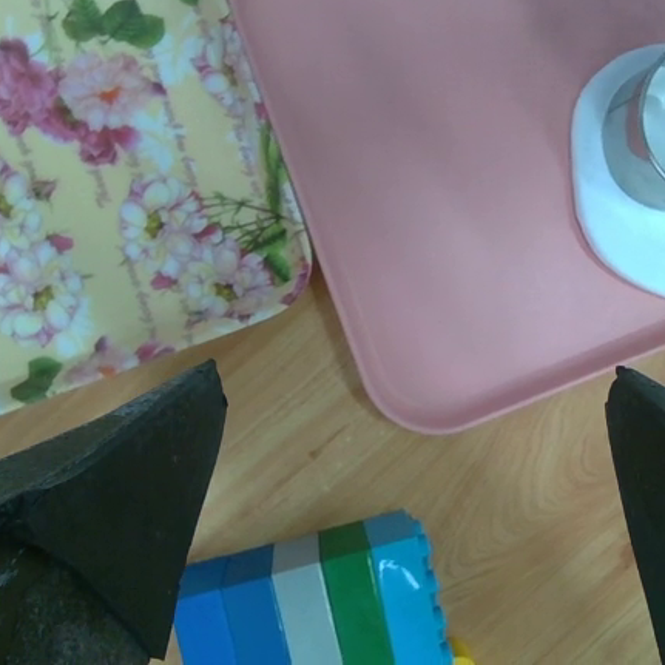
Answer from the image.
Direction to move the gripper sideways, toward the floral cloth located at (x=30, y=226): left.
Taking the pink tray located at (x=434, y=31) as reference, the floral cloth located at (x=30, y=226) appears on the left side in the photo.
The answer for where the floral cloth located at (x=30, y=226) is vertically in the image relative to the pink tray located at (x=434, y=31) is down.
